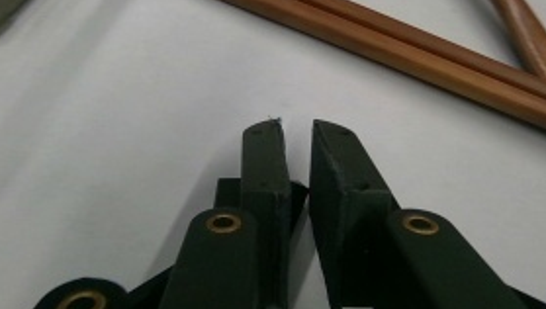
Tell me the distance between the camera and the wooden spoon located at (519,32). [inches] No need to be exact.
5 in
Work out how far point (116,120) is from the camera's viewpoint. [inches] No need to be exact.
5 in
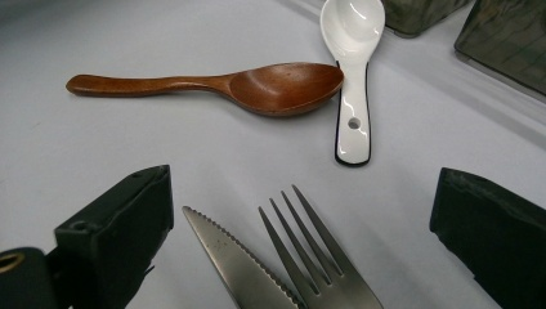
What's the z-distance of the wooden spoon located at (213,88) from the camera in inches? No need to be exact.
7 in
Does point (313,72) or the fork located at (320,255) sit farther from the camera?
point (313,72)
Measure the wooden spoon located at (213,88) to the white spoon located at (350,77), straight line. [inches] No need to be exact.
3 in
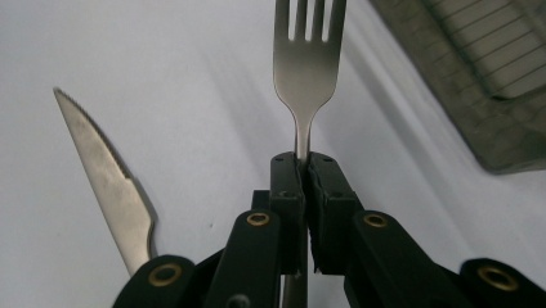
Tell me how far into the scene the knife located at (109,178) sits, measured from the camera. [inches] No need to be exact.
6 in
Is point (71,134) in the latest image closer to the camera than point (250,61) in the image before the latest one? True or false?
true
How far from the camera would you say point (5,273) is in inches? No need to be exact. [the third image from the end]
4 in
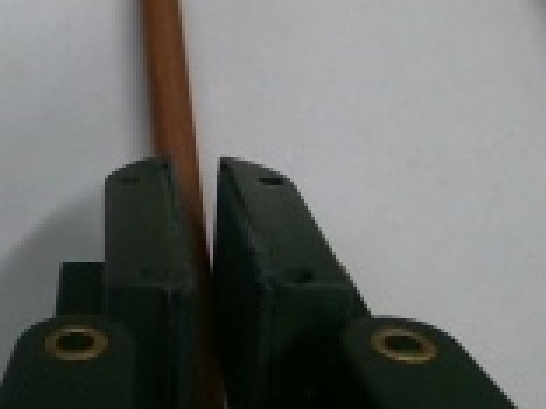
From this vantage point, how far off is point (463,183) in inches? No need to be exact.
5 in
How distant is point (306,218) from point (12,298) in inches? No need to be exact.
2 in
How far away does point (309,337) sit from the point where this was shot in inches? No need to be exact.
3 in
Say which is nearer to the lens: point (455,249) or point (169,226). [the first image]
point (455,249)
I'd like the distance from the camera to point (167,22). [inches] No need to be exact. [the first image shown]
5 in
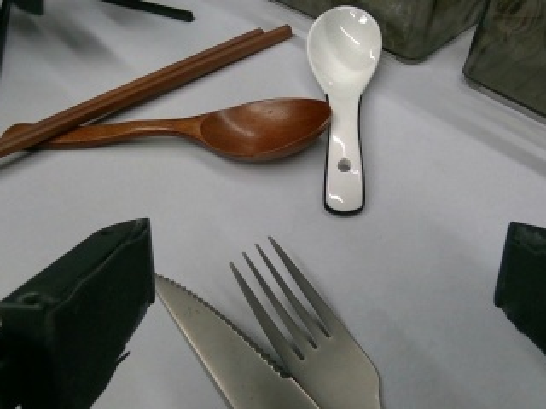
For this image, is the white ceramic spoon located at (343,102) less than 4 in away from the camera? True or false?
false
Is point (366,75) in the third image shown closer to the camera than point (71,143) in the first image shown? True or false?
false
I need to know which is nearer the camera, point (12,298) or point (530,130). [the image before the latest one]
point (12,298)
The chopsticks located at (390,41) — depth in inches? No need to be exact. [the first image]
5 in
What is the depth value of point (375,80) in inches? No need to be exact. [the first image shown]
5 in
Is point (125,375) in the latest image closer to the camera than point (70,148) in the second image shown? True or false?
true
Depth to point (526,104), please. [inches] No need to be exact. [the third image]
4 in
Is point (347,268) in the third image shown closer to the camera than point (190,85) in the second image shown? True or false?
true
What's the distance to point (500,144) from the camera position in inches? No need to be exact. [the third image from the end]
5 in
